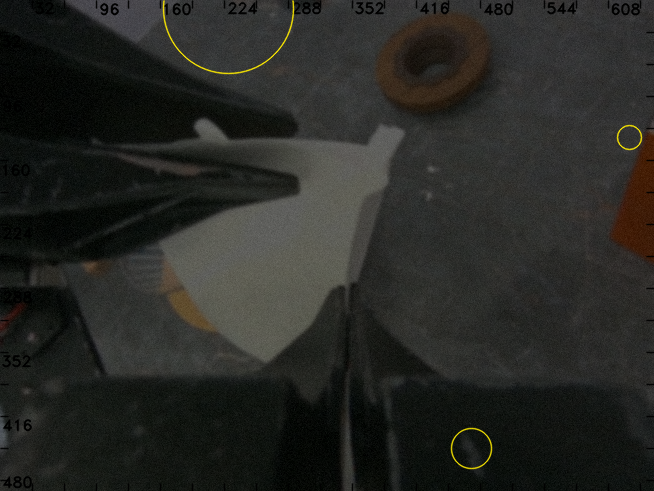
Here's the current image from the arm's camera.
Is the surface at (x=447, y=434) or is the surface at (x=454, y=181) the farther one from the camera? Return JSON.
{"estimate": "surface at (x=454, y=181)"}
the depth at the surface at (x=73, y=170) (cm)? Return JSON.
{"estimate_cm": 11.4}
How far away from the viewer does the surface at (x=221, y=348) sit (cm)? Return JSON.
{"estimate_cm": 39.1}
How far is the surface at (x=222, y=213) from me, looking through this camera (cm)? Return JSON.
{"estimate_cm": 16.4}
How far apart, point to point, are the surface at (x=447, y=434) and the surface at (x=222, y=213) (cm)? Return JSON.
{"estimate_cm": 14.3}
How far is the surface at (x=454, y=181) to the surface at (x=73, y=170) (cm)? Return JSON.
{"estimate_cm": 29.4}
